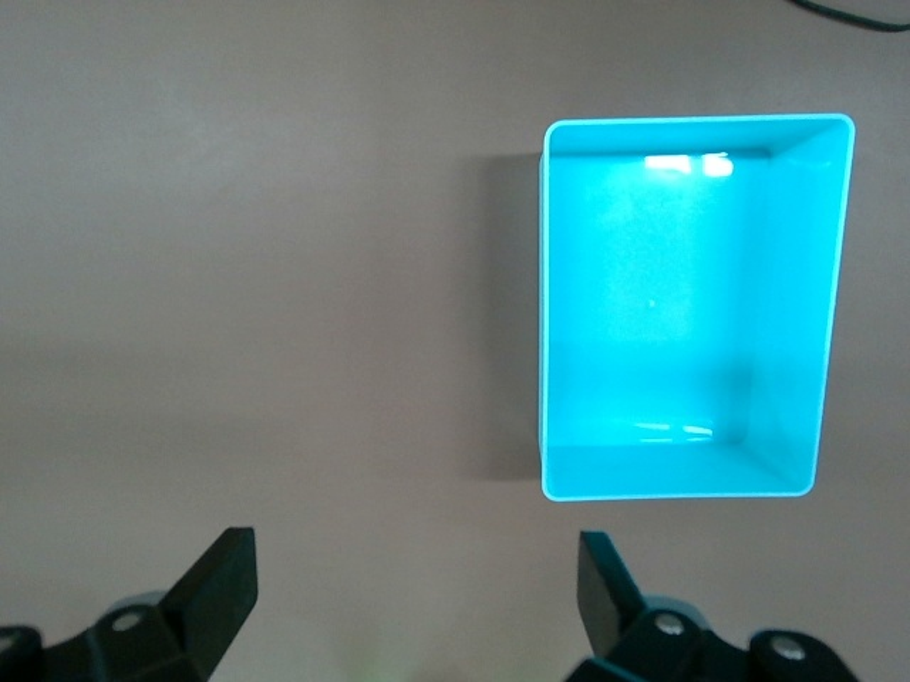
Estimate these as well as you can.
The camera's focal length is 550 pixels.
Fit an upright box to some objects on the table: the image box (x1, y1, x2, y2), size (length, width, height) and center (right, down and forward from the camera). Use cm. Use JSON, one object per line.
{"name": "blue plastic bin", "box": [539, 114, 855, 502], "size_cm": [31.9, 23.9, 9.6], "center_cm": [19.7, -2.8, 50.3]}

